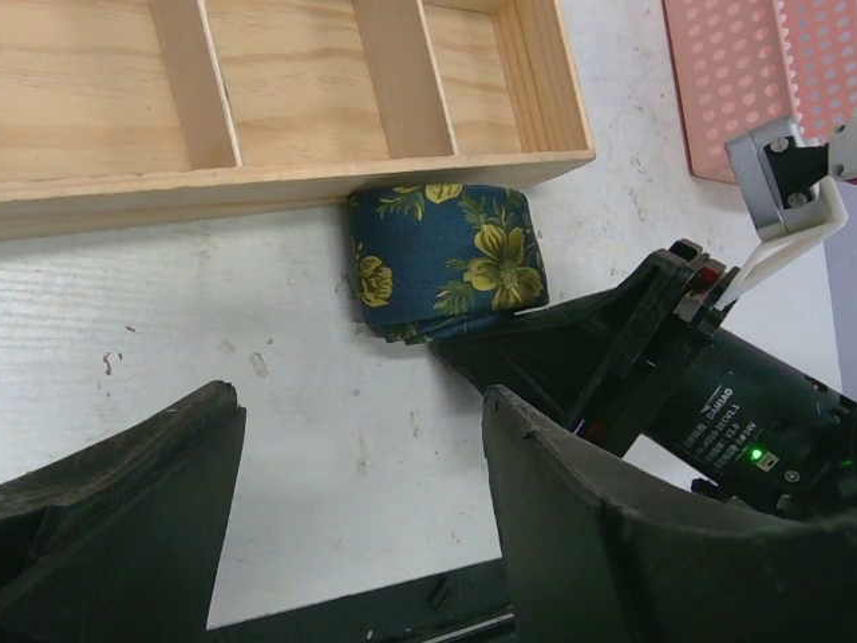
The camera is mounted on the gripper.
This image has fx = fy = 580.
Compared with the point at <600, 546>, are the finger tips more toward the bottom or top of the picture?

Top.

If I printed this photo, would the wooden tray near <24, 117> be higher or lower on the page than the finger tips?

Higher.

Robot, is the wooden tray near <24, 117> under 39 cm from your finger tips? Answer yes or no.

Yes.

